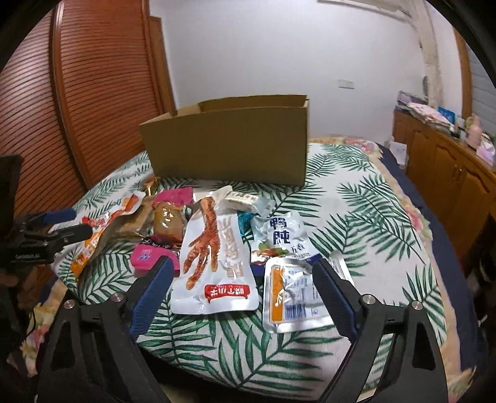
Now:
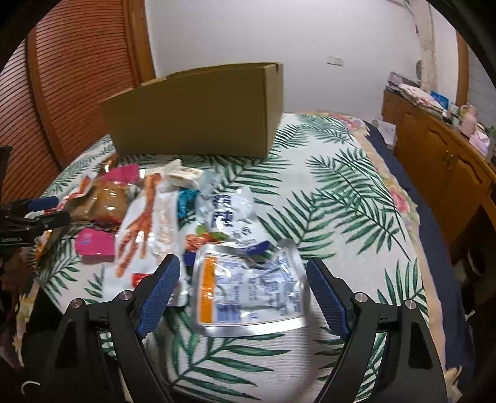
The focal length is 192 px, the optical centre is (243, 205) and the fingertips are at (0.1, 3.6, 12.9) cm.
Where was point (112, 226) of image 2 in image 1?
[172, 243]
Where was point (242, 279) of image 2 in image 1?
[307, 282]
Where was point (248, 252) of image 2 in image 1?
[306, 262]
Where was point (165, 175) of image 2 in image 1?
[222, 199]
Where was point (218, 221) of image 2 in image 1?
[279, 239]
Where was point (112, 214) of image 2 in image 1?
[172, 232]
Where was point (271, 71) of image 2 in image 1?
[307, 109]
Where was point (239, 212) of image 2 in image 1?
[294, 232]
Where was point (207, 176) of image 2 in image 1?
[263, 201]
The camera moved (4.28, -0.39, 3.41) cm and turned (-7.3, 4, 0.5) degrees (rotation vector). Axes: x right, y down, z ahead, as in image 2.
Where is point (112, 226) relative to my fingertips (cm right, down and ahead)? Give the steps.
Same point in image 1: (172, 243)
Lens distortion: too large to triangulate
Estimated depth ≈ 16.6 cm
Right of the camera ≈ -13.7 cm
Down from the camera ≈ 2.2 cm
From the fingertips = (right, down, depth) − fingertips = (-13.7, 2.2, 16.6) − (0.1, 3.6, 12.9) = (-13.8, -1.4, 3.7) cm
Would the fingertips close on that exact spot? no
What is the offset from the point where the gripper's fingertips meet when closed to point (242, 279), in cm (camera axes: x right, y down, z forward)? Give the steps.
Same point in image 1: (307, 282)
Lens distortion: too large to triangulate
Estimated depth ≈ 11.9 cm
Right of the camera ≈ 0.0 cm
Down from the camera ≈ 4.8 cm
From the fingertips = (right, down, depth) − fingertips = (0.0, 4.8, 11.9) − (0.1, 3.6, 12.9) = (-0.1, 1.2, -1.0) cm
Would the fingertips close on that exact spot? yes
